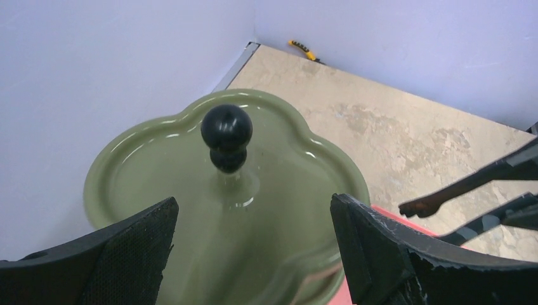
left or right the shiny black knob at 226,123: left
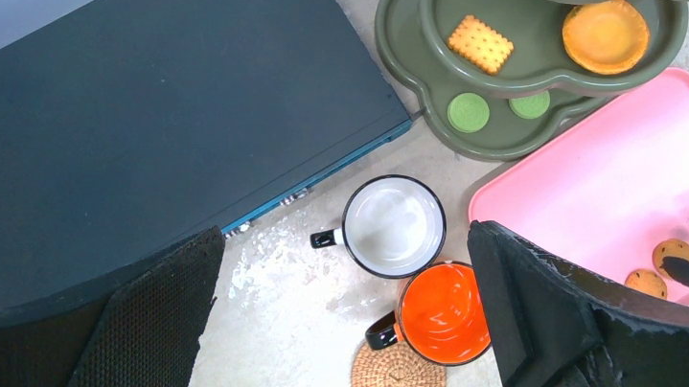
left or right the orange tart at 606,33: right
